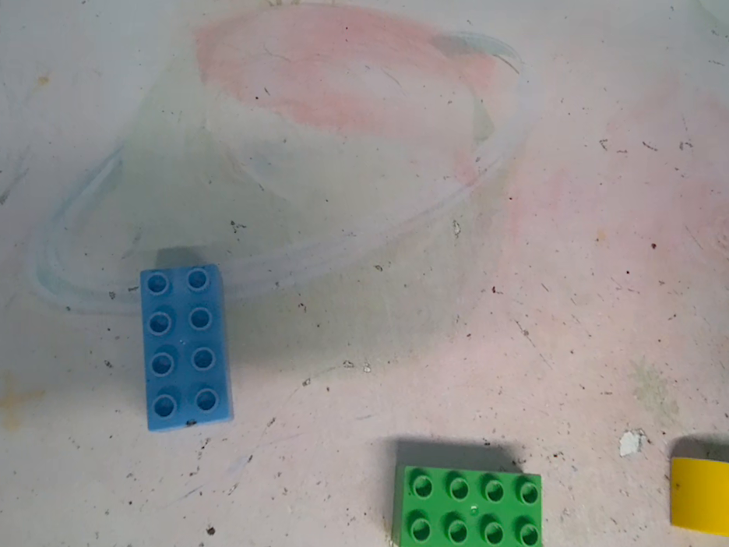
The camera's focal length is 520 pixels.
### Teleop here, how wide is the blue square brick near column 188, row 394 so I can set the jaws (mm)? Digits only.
32

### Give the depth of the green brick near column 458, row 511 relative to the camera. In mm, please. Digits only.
225

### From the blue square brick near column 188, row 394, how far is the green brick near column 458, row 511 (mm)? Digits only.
122

